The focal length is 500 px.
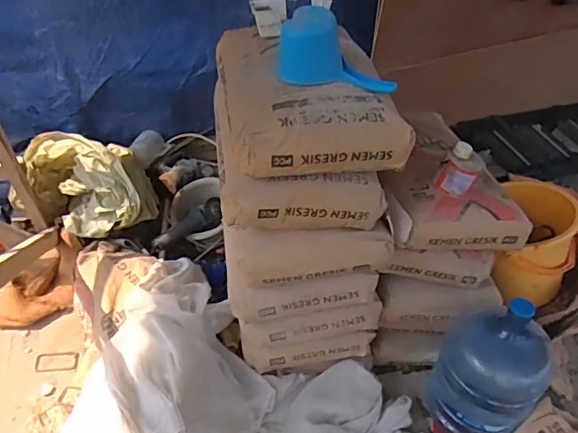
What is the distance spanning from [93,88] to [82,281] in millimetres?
695

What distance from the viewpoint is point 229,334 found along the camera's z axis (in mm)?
1393

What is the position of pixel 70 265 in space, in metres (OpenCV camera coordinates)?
(-0.706, 0.158, 1.611)

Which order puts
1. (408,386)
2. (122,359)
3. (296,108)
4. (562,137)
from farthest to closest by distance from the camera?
(562,137)
(408,386)
(122,359)
(296,108)

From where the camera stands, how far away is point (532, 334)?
3.931ft

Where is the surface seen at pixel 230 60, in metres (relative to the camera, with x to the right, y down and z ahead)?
(-0.137, -0.367, 1.170)

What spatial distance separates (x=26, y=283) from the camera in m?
1.542

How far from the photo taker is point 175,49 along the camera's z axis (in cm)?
173.3

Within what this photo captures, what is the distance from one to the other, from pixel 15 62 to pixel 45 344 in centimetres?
88.7

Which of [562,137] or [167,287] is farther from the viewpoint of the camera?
[562,137]

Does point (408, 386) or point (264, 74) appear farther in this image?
point (408, 386)

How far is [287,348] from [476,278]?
0.538 meters

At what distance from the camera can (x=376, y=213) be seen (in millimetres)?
1080

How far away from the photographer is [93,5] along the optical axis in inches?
61.54

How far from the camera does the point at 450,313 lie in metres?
1.376

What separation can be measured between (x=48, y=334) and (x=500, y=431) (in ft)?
4.296

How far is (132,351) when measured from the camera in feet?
3.874

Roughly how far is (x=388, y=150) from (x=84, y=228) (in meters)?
1.021

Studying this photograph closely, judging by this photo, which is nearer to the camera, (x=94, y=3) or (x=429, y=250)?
(x=429, y=250)

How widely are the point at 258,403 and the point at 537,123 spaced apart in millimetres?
1663

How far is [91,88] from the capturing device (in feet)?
5.608

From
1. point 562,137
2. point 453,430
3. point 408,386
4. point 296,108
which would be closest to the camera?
point 296,108

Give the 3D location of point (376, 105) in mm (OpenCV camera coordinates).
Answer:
(173, -220, 987)
